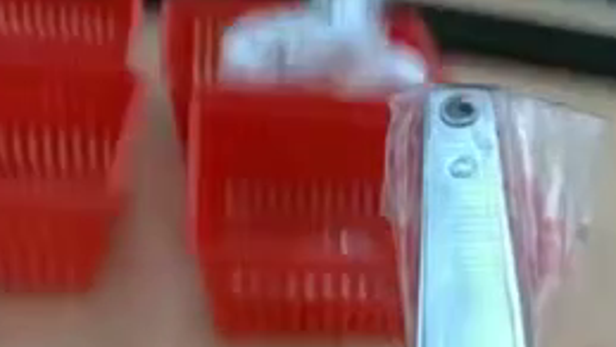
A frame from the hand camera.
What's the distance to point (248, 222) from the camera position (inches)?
Estimated at 15.2 inches.
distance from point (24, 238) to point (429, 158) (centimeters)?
Approximately 23.2 centimeters.
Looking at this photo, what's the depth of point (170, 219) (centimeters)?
About 38.4 centimeters.
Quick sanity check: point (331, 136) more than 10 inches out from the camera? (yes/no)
Yes.
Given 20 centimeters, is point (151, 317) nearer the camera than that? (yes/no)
No.
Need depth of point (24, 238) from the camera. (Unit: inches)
12.1 inches.
